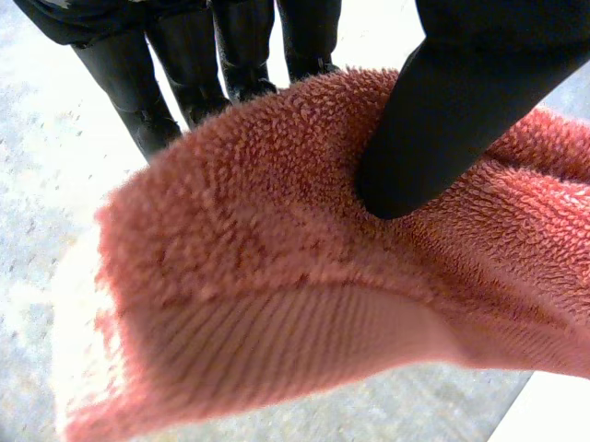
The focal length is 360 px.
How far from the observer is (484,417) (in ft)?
2.222

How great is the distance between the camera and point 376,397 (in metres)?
0.657

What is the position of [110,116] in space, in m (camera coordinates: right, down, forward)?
(-0.360, -0.209, 0.697)

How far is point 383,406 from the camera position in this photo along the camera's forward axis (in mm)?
654

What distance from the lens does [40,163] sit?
2.179 ft

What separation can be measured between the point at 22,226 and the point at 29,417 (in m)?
0.314

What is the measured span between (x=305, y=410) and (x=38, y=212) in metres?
0.595

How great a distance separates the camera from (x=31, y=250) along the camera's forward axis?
2.057 ft

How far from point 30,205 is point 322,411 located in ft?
2.092

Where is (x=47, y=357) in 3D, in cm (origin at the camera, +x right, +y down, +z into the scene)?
(-40.5, 21.9, 58.5)

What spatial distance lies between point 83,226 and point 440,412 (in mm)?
736

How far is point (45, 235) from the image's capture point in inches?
25.04

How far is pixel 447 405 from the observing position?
0.671 meters

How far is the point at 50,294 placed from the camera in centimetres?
61.1

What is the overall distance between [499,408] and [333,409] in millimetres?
326

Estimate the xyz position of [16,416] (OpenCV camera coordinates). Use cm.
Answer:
(-43.1, 29.7, 55.4)

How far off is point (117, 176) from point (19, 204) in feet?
0.564

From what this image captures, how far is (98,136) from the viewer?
2.256ft
